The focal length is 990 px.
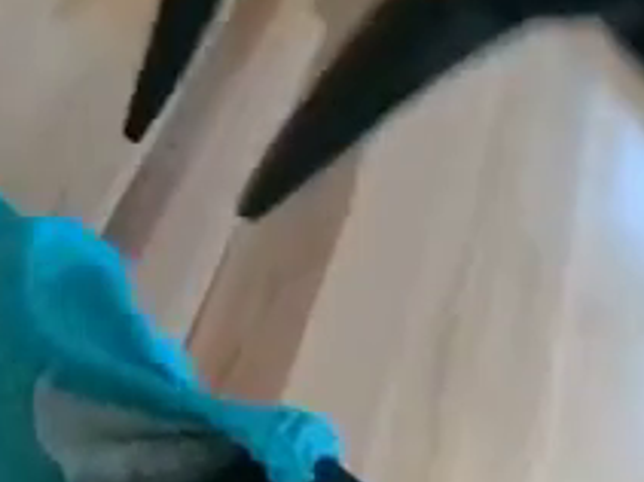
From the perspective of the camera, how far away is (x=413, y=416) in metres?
0.399

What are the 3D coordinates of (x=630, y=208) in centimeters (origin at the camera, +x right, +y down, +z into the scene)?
(17.7, -1.7, 61.0)

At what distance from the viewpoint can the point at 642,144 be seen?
2.156 feet

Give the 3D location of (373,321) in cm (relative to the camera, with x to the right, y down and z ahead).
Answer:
(2.0, 3.3, 40.5)

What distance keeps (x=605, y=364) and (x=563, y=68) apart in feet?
0.640

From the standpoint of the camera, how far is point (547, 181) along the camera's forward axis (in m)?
0.553

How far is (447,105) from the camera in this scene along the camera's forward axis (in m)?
0.513

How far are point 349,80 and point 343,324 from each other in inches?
7.81

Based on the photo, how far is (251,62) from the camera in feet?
1.372

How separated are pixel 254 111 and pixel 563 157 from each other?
235 millimetres

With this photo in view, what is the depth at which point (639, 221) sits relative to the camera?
609 mm

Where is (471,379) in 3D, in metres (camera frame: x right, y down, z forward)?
(0.063, 0.061, 0.436)

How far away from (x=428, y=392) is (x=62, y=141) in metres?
0.180

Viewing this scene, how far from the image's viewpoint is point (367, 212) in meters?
0.431

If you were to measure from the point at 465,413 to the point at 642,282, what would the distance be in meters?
0.203

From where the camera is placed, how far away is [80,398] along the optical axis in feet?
0.399

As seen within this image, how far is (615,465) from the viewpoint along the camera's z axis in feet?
1.594
